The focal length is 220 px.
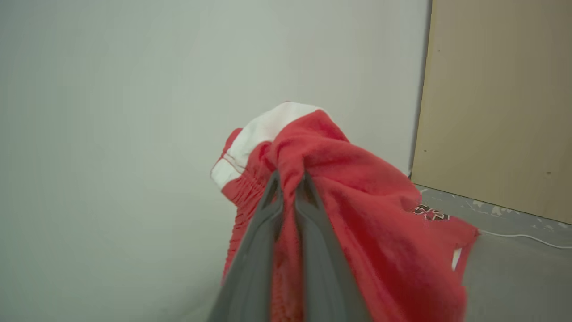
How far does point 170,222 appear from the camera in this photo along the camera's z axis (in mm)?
390

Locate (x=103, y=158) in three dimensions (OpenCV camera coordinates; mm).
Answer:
(-265, -20, 302)

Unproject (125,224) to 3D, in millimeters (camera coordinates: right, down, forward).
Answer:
(-260, 85, 340)

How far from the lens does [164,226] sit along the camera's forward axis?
38.4 centimetres

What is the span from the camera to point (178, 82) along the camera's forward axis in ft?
1.150

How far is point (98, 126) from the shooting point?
291 mm

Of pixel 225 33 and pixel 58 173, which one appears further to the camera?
pixel 225 33

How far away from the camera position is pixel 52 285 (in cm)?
28.6

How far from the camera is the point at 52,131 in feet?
0.845

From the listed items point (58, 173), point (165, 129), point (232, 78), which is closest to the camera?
point (58, 173)

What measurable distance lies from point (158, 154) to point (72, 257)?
0.193 m

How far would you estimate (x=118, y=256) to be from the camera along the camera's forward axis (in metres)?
0.341

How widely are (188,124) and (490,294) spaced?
56.3cm

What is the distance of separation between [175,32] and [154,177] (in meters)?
0.237

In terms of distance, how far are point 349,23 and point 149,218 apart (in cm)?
71.0

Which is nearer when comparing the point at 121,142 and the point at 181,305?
the point at 121,142

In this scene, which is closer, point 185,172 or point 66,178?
point 66,178

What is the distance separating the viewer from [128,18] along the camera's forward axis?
0.944 feet

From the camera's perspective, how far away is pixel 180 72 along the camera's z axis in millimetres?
349

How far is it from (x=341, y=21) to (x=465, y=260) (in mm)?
644

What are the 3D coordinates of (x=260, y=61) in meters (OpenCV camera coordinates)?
(-0.054, -0.233, 0.449)

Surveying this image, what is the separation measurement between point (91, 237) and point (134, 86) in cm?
23.5

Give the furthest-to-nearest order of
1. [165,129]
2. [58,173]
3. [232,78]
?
[232,78]
[165,129]
[58,173]
